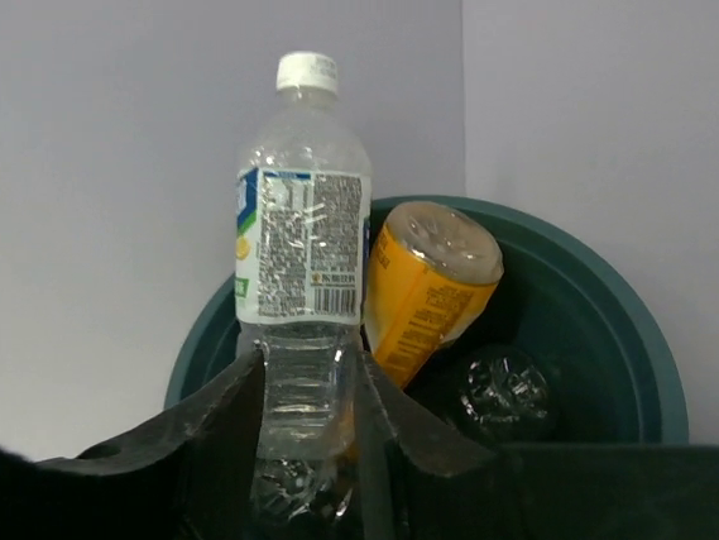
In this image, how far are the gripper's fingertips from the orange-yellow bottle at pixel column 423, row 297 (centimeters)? ~10.5 cm
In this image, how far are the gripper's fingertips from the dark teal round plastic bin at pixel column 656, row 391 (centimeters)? ~15.3 cm
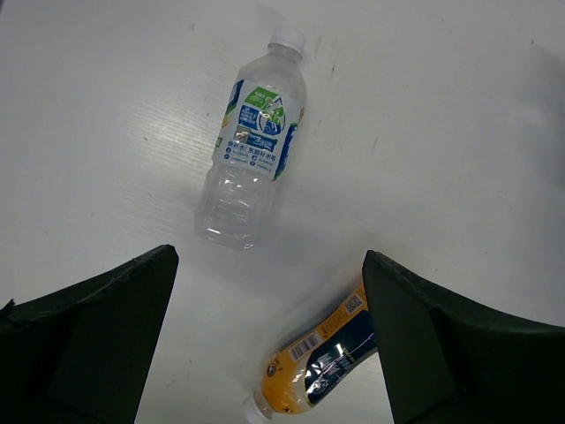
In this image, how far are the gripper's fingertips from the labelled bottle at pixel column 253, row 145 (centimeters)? ~15.6 cm
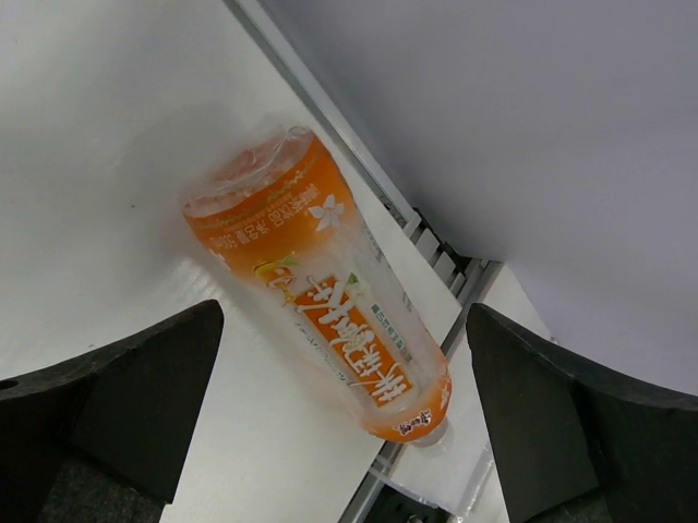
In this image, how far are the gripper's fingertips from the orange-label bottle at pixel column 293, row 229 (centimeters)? ~3.7 cm
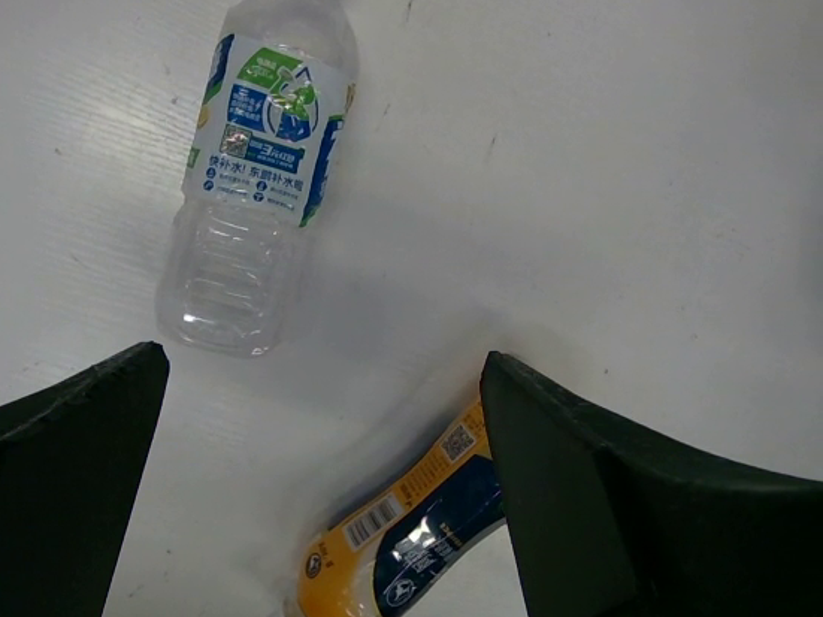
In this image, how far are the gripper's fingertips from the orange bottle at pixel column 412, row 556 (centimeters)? ~20.7 cm
